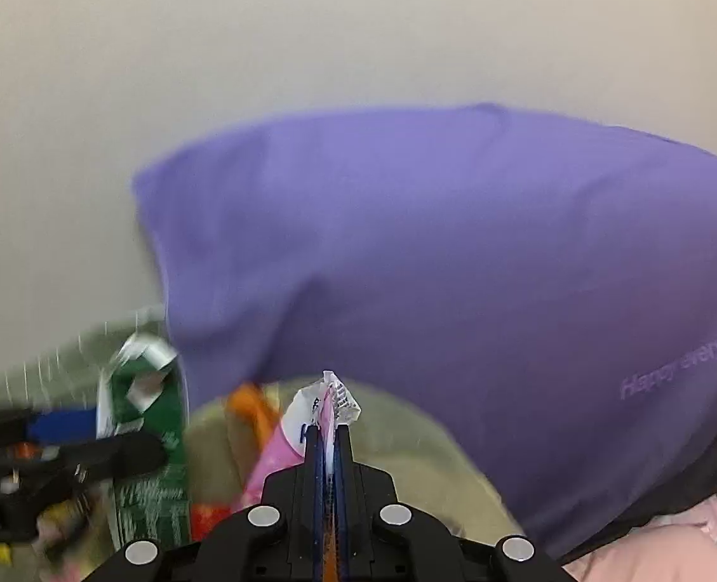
Let me know the depth of pixel (547,529). [cm]
34.7
distance camera pixel (395,257)
[cm]
29.0
distance pixel (247,197) and pixel (412,285)
[cm]
15.0
Depth reading at pixel (592,303)? [cm]
32.1
How far does pixel (573,339) lie from the point of view of this shot? [cm]
32.3
what depth is pixel (247,197) at
[cm]
31.1
Give the depth of pixel (318,254) relative to the camera. [cm]
28.7
